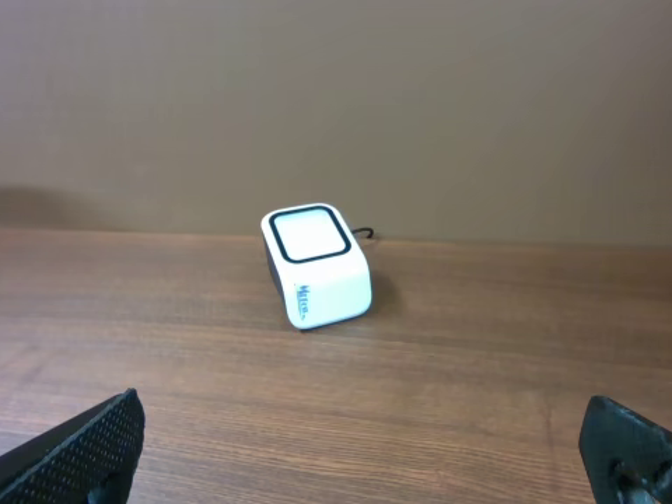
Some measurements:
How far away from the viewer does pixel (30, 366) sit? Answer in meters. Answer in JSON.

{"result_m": 0.43}

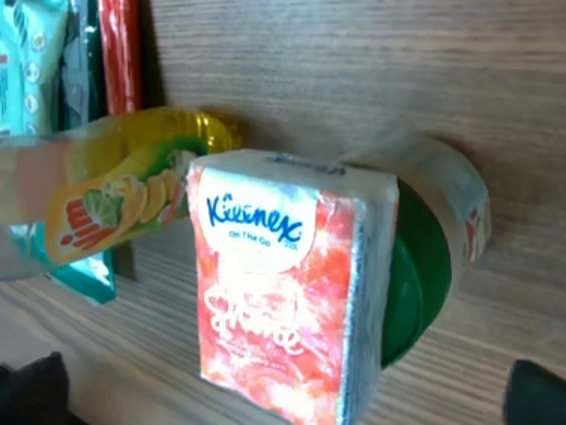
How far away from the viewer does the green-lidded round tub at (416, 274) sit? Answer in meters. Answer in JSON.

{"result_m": 0.14}

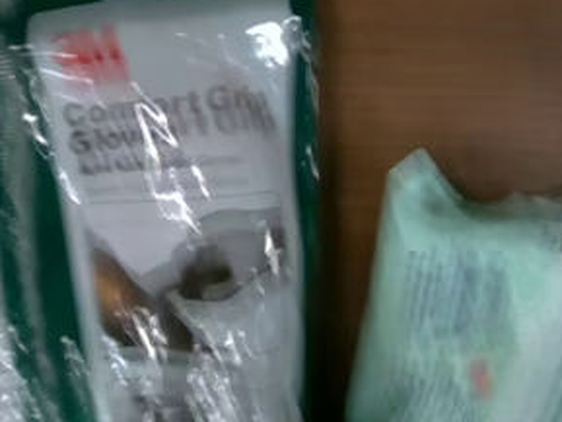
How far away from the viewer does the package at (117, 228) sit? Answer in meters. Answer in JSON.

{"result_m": 0.16}

